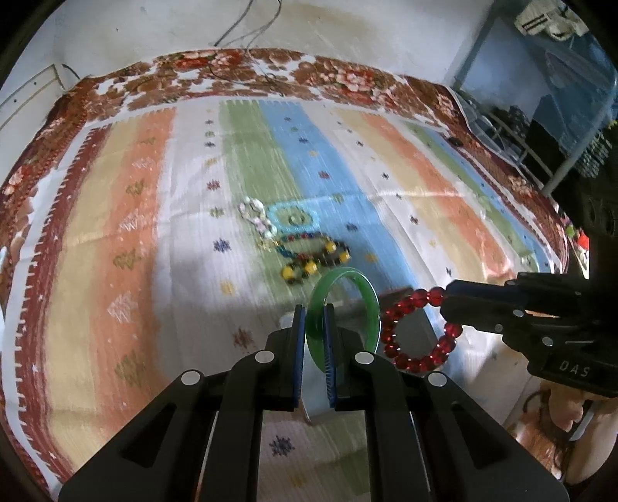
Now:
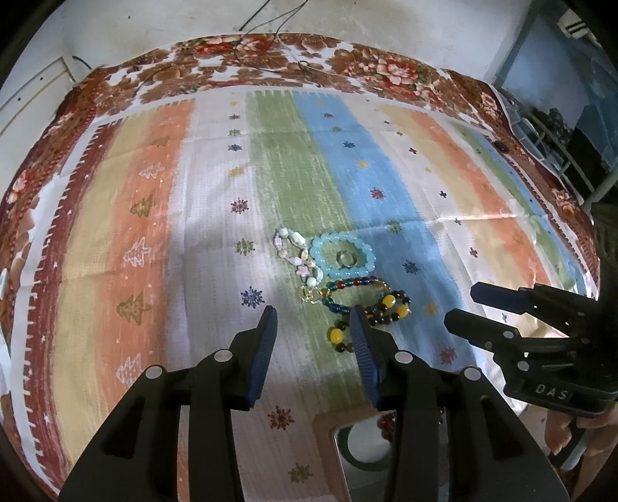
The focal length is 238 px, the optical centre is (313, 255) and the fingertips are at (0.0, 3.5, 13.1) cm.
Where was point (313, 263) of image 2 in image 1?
[268, 222]
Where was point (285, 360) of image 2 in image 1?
[246, 292]
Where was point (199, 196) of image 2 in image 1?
[182, 180]
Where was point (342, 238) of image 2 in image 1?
[293, 205]
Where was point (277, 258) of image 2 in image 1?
[242, 219]
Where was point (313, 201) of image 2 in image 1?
[271, 181]
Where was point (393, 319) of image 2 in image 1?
[336, 263]
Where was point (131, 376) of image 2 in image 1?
[121, 308]
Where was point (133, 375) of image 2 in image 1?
[122, 307]
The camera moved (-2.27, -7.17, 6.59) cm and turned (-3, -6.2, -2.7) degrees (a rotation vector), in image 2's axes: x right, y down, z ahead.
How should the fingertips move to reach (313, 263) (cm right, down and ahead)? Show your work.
In image 1: (268, 222)
Lens distortion: small
With the camera's turn undone = (268, 222) rotated by (3, 6.2, 2.7) degrees = (296, 208)
Disparity in y = 208 - 263 = -55 px
Pixels from centre = 208 - 255 = -47 px
Depth = (focal length × move down - pixels from centre × move ahead) / disparity = (238 × (-7.17) - (-47) × 6.59) / (-55) = (-1706.46 - (-309.73)) / (-55) = -1396.73 / (-55) = 25.4 cm
Right of the camera = (x - centre x) × depth / focal length = (313 - 313) × 25.4 / 238 = 0.0 cm
Down from the camera = (y - centre y) × depth / focal length = (263 - 255) × 25.4 / 238 = 0.9 cm
From the fingertips = (right, down, depth) - fingertips = (0.0, 0.9, 25.4) - (0.0, 3.5, 13.1) = (0.0, -2.6, 12.3) cm
Is that point where the fingertips would close? no
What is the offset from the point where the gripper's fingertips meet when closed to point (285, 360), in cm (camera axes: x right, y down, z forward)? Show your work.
In image 1: (246, 292)
Lens distortion: too large to triangulate
Estimated depth ≈ 19.9 cm
Right of the camera ≈ -2.5 cm
Down from the camera ≈ 9.5 cm
From the fingertips = (right, down, depth) - fingertips = (-2.5, 9.5, 19.9) - (0.0, 3.5, 13.1) = (-2.5, 6.0, 6.8) cm
Is that point where the fingertips would close? no
